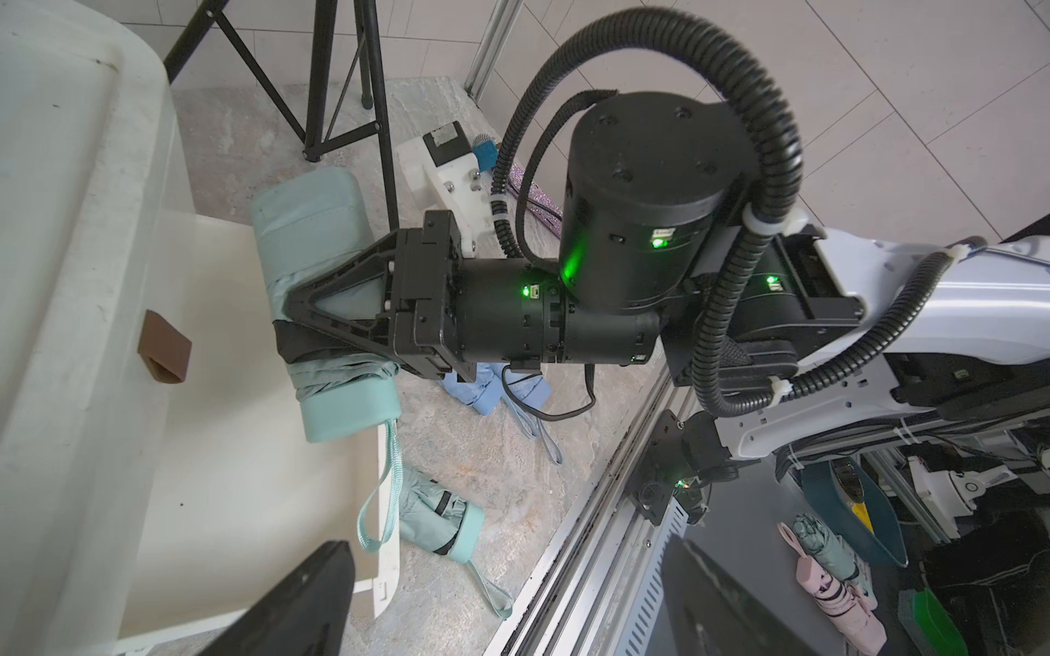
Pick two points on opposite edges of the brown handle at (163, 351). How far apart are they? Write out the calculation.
Real size ≈ 2.7 cm
Endpoints: (157, 380), (169, 324)
Size in the image = √((169 - 157)² + (380 - 324)²) = 57 px
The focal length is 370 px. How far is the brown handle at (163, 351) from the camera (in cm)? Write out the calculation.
Depth = focal length · real size / size in the image = 370 · 2.7 / 57 = 17.5 cm
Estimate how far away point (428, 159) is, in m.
0.232
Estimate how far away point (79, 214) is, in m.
0.149
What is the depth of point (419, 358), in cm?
17.1
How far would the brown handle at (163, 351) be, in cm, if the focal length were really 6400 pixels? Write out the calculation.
Depth = focal length · real size / size in the image = 6400 · 2.7 / 57 = 303.2 cm
